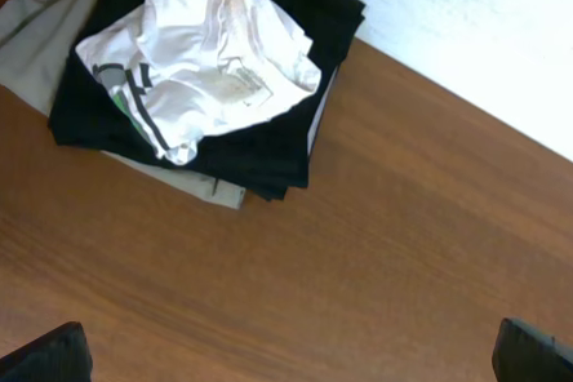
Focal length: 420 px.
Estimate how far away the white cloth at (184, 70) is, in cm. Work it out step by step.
Real span ≈ 17.7 cm
Opposite edges: (128, 115), (271, 3)
Apparent span = sqrt((271 - 128)^2 + (115 - 3)^2) = 182 px
Distance = focal length * real span / apparent span = 420 * 17.7 / 182 = 40.8 cm
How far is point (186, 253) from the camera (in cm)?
43.0
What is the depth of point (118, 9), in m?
0.414
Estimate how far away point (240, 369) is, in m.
0.418
